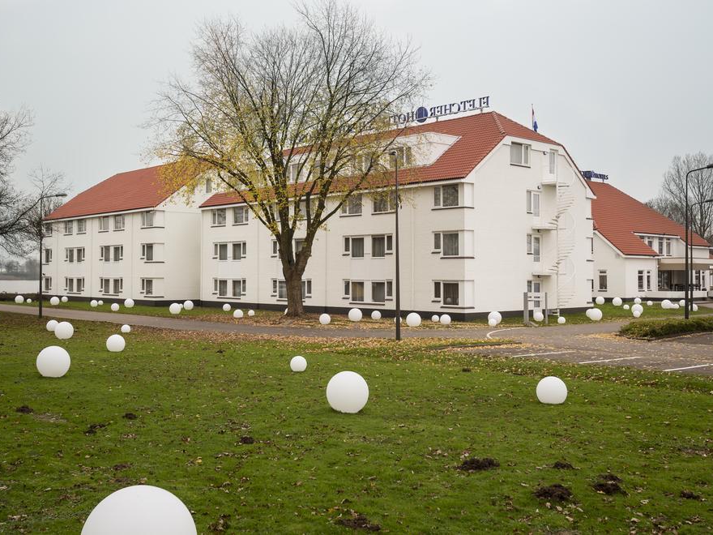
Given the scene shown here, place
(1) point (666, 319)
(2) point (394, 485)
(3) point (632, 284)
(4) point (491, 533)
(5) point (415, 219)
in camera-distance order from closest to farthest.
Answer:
(4) point (491, 533), (2) point (394, 485), (1) point (666, 319), (5) point (415, 219), (3) point (632, 284)

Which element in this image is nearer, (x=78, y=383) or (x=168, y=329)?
(x=78, y=383)

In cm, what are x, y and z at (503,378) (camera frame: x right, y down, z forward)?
(381, 287, 1767)

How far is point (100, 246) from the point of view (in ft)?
210

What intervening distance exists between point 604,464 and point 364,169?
32667mm

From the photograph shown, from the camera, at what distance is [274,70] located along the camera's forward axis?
3727 cm

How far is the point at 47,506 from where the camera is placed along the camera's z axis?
818cm

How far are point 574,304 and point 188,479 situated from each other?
4133 cm

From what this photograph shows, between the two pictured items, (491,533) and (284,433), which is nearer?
(491,533)

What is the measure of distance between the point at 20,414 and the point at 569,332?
83.7 feet

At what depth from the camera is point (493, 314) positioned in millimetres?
35949

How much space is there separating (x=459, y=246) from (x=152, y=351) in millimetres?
21659

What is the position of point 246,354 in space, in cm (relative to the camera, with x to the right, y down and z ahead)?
(-363, 288, 2236)

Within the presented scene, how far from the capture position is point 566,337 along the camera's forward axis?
29.6 meters

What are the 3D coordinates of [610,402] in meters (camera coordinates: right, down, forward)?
(5.41, 2.87, 14.55)

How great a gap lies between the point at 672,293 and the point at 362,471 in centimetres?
5836

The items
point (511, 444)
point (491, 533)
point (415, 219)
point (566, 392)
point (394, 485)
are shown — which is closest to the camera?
point (491, 533)

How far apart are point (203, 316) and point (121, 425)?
103 ft

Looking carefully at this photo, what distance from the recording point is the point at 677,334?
97.6ft

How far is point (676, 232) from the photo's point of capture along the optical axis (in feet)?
224

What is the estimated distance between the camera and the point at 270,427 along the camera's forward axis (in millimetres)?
12185

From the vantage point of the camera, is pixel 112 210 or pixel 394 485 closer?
pixel 394 485

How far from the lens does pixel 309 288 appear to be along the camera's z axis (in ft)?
161
